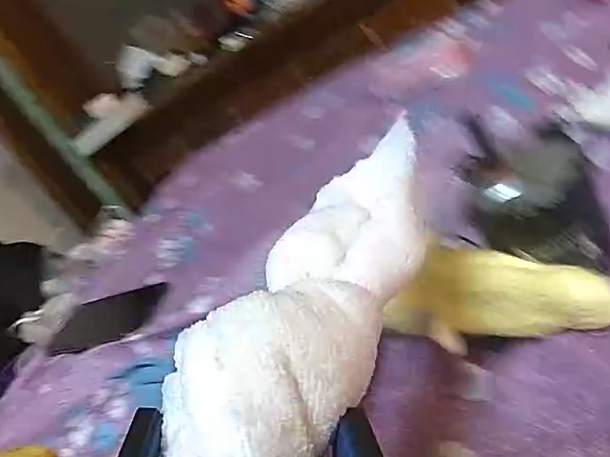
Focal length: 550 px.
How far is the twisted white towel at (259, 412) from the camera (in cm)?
11.8
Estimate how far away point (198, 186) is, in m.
0.71
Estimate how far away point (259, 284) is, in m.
0.36
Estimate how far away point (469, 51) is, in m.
0.49
